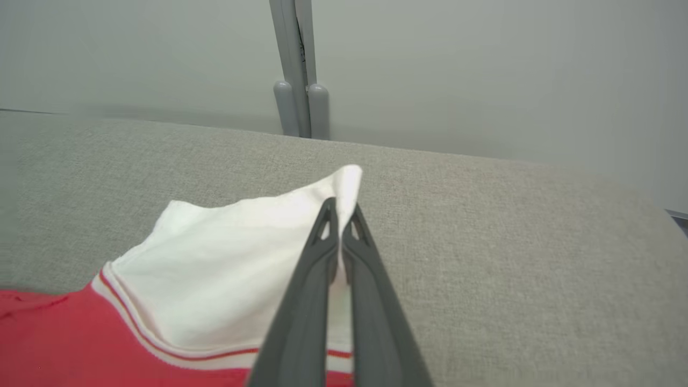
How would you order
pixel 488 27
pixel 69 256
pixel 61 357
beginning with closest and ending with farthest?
1. pixel 61 357
2. pixel 69 256
3. pixel 488 27

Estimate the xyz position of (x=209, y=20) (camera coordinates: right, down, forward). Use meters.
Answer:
(-0.221, -0.283, 0.430)

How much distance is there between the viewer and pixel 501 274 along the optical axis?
18.7 cm

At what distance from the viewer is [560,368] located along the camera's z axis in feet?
0.507

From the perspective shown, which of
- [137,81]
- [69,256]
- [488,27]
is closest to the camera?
[69,256]

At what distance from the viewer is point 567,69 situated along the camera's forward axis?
395 millimetres

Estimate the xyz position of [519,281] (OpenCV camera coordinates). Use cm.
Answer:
(12.7, 6.6, 18.5)

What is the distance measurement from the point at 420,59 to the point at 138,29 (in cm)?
50.2

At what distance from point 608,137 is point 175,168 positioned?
0.707m

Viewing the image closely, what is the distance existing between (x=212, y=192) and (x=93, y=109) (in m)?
0.713

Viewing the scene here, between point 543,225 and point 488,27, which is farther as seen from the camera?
point 488,27

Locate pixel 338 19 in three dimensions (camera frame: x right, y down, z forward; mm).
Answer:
(-7, -262, 399)

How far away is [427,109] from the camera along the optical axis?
1.657ft

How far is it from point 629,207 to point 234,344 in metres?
0.343

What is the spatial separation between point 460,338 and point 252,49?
1.684ft

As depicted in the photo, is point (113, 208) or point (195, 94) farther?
point (195, 94)

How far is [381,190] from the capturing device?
0.755 feet

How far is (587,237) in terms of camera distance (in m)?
0.209

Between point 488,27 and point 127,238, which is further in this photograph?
point 488,27

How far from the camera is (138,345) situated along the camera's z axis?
13.6cm

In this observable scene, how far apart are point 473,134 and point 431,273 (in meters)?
0.440

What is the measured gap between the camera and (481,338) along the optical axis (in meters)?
0.163

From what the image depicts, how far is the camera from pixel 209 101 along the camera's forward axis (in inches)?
22.67
